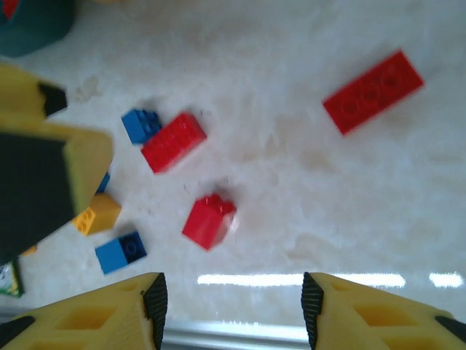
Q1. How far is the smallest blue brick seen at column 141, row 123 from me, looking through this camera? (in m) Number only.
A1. 0.279

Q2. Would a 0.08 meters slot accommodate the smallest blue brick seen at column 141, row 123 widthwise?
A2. Yes

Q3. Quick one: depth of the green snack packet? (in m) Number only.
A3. 0.402

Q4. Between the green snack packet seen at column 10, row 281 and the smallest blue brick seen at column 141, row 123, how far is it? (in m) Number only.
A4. 0.326

